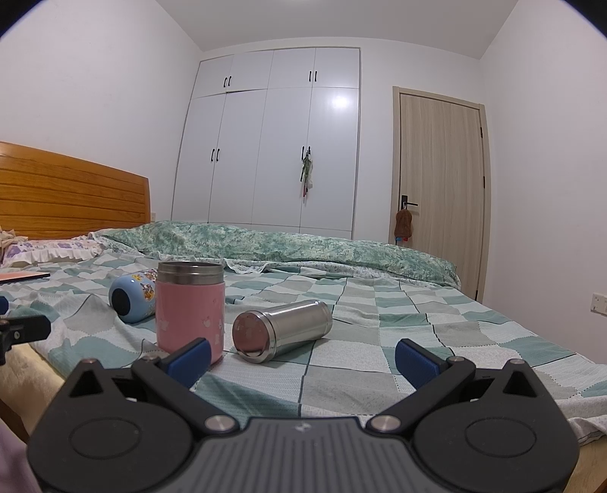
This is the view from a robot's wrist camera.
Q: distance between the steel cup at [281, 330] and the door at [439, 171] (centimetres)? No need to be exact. 231 cm
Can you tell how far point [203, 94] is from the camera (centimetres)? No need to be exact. 233 cm
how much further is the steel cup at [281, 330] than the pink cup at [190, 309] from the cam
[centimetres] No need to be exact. 4 cm
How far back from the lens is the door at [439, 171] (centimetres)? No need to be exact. 208 cm
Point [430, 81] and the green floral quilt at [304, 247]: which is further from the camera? point [430, 81]
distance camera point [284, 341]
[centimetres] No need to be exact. 32 cm
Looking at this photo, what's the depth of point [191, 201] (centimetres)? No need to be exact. 244 cm
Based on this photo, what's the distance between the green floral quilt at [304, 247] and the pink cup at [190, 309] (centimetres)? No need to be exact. 91 cm
